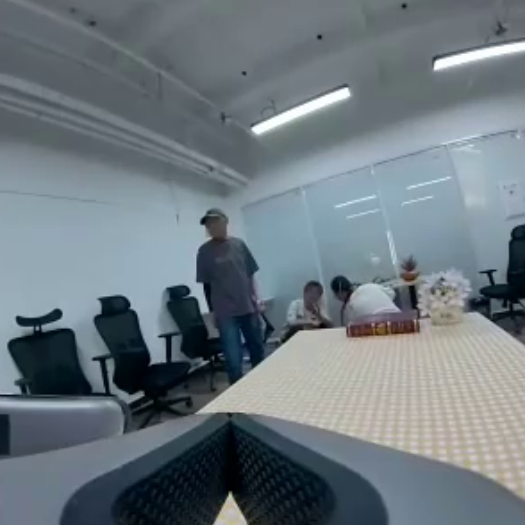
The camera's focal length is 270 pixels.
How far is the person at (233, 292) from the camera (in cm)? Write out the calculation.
True span ≈ 40.1 cm
Edges: (207, 300), (253, 286)
Apparent span = sqrt((253 - 207)^2 + (300 - 286)^2) = 48 px
Depth = focal length * true span / apparent span = 270 * 40.1 / 48 = 225.6 cm
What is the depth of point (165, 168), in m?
3.427
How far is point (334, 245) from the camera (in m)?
3.723
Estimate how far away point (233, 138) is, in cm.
406.7
